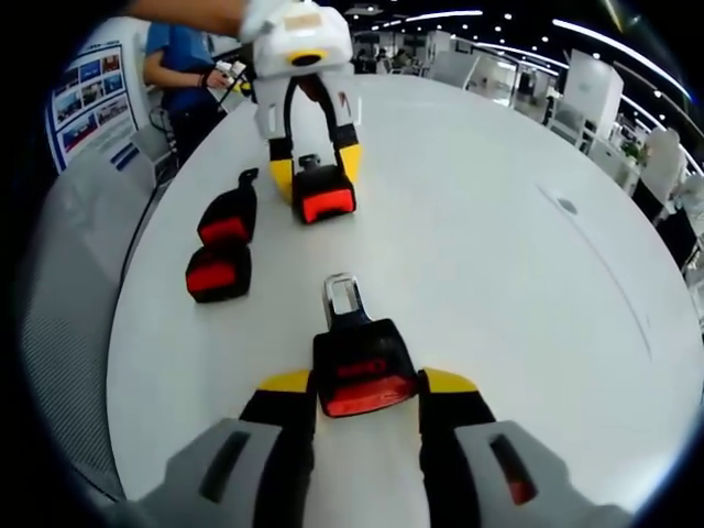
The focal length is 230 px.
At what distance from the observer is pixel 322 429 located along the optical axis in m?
0.108

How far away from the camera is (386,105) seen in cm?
49.5

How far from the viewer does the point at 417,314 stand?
0.495ft

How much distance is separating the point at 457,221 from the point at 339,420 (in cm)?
19.3

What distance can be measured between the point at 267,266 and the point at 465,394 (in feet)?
0.540

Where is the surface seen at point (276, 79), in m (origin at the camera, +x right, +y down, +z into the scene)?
(-0.075, -0.171, 0.147)

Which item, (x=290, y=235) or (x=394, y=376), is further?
(x=290, y=235)

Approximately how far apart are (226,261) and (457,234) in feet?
0.628

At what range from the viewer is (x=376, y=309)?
154mm

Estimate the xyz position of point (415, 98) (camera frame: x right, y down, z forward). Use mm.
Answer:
(175, -544, 578)

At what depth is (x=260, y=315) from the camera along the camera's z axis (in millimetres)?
153

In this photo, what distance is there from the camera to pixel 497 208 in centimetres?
22.1

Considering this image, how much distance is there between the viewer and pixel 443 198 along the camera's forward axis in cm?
22.8

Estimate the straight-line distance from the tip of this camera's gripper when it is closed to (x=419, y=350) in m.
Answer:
0.036

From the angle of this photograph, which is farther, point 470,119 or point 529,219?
point 470,119

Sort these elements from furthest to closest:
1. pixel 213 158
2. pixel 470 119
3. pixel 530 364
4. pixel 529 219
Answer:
pixel 470 119, pixel 213 158, pixel 529 219, pixel 530 364

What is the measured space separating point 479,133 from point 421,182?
28.8 cm

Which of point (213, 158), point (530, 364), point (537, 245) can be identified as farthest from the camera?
point (213, 158)

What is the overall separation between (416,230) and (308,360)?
138mm

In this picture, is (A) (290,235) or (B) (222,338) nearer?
(B) (222,338)

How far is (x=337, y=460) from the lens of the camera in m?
0.096

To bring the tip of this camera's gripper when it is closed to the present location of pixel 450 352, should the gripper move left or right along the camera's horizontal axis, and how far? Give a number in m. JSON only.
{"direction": "right", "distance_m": 0.053}

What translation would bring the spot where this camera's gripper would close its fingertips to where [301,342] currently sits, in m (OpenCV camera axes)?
(-0.042, -0.014, 0.016)

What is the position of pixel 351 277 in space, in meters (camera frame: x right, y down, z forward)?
(-0.006, 0.006, 0.169)

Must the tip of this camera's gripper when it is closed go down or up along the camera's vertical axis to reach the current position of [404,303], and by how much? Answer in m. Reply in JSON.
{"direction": "up", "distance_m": 0.038}

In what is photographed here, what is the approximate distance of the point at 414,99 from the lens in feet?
1.842

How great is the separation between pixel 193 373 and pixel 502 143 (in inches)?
22.80
